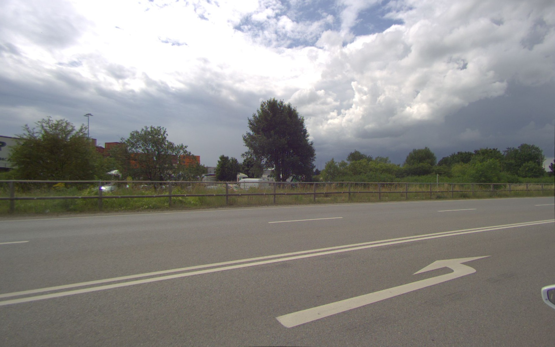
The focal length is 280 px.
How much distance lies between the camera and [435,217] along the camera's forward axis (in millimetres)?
10471

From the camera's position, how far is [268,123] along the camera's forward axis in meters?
40.2

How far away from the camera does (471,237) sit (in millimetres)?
7122

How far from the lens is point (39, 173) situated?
666 inches

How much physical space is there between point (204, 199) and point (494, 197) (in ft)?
67.4

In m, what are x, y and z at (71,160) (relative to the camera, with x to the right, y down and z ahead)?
(-13.45, -0.94, 18.41)

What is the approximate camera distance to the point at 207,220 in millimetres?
9018

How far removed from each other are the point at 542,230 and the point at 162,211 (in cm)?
1211

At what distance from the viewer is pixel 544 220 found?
10157 millimetres

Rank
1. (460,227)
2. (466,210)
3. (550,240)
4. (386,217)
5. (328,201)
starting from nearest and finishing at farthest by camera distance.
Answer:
(550,240)
(460,227)
(386,217)
(466,210)
(328,201)

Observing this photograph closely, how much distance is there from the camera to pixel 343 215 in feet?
34.2

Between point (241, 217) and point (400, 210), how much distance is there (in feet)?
23.7

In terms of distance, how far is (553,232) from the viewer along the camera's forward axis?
7802mm

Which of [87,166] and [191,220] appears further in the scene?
[87,166]

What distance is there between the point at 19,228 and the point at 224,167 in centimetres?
5975

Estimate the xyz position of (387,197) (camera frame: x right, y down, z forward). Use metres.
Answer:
(7.09, 1.38, 18.69)

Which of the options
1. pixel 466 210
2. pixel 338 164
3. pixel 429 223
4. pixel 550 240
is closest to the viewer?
pixel 550 240

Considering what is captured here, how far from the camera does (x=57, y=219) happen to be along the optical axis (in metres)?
8.71

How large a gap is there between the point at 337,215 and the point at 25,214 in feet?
34.7

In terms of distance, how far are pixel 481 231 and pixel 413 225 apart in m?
1.71

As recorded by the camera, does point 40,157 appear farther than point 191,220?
Yes

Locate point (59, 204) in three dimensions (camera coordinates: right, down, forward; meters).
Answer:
(-8.43, 1.06, 10.91)

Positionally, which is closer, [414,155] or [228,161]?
[228,161]
